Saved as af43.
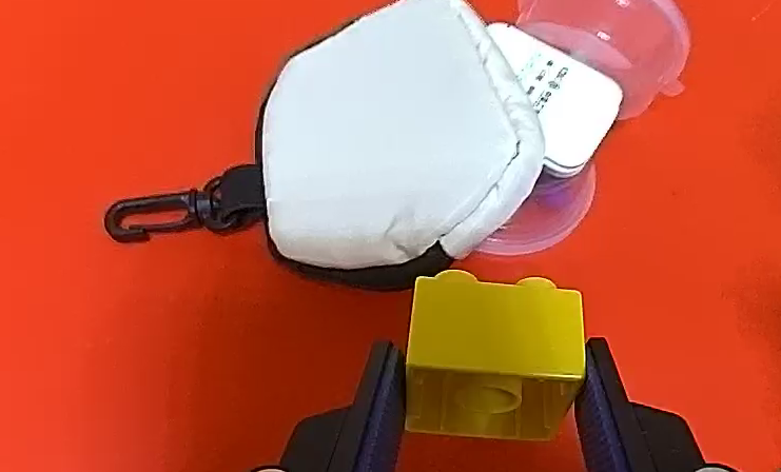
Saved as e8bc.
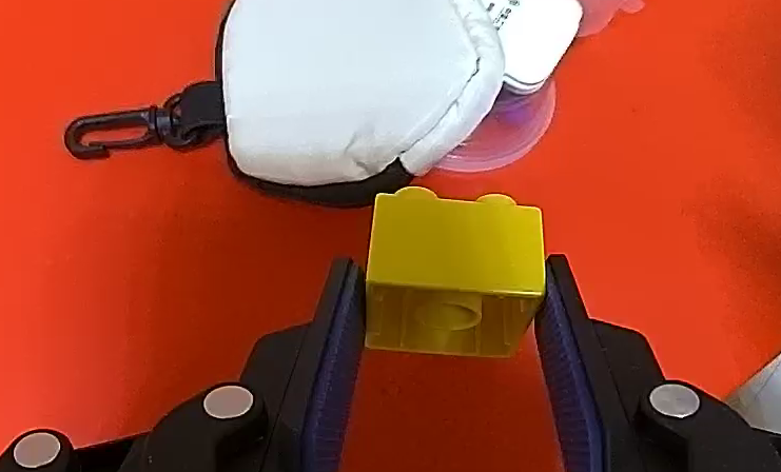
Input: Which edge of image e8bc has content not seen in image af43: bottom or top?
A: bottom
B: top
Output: A
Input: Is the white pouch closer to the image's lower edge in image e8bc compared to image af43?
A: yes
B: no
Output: B
